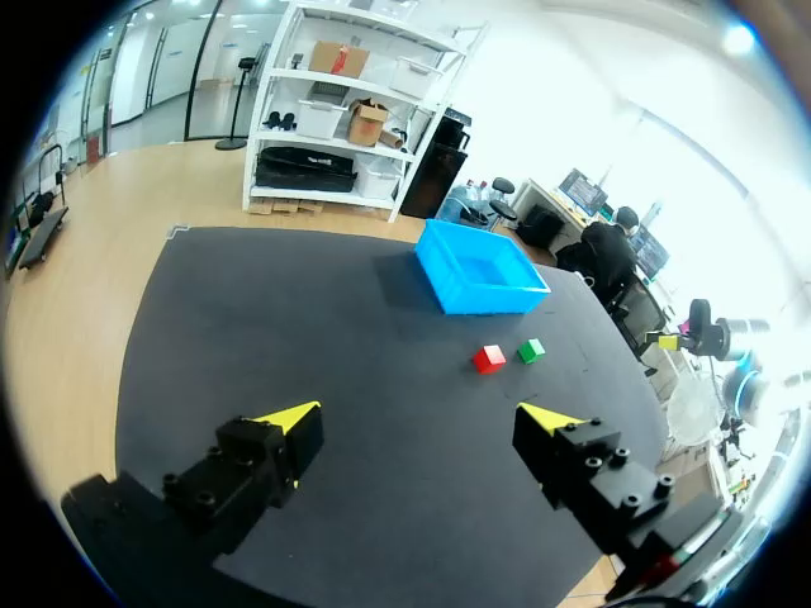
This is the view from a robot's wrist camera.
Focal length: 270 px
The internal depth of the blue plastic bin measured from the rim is 7 cm.
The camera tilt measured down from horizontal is 43°.
